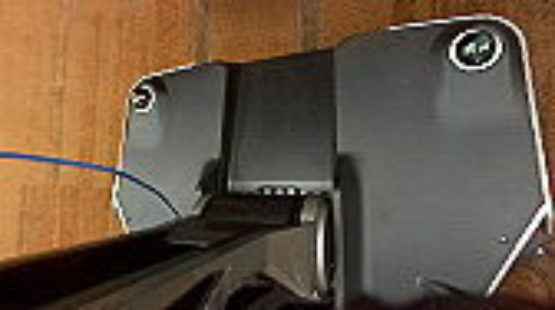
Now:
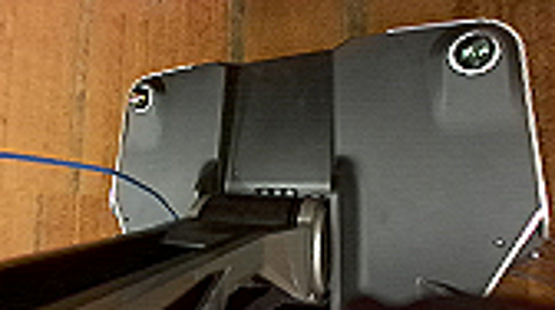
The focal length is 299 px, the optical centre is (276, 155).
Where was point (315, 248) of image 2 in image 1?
[318, 246]
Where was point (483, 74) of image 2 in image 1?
[484, 70]
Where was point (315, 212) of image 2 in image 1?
[318, 209]
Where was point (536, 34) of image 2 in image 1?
[535, 31]
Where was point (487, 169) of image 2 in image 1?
[490, 166]
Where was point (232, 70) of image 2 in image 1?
[233, 70]
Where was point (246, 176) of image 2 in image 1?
[248, 175]
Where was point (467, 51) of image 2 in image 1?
[468, 47]
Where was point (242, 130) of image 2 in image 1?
[243, 129]
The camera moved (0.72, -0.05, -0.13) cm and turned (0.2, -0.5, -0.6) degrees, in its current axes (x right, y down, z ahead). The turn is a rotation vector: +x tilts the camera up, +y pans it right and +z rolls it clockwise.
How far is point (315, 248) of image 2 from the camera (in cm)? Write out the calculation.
Match in image 1: (318, 246)
Lens distortion: small
Corrected for the turn = (318, 246) rotated by (-0.2, 0.5, 0.6) degrees = (320, 248)
Parallax in x = 320 − 315 = 5 px, too small to triangulate
Depth ≈ 32.7 cm
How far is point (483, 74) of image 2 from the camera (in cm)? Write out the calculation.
Match in image 1: (484, 70)
Lens distortion: small
Corrected for the turn = (484, 70) rotated by (-0.2, 0.5, 0.6) degrees = (489, 73)
Parallax in x = 489 − 483 = 6 px, too small to triangulate
Depth ≈ 36.2 cm
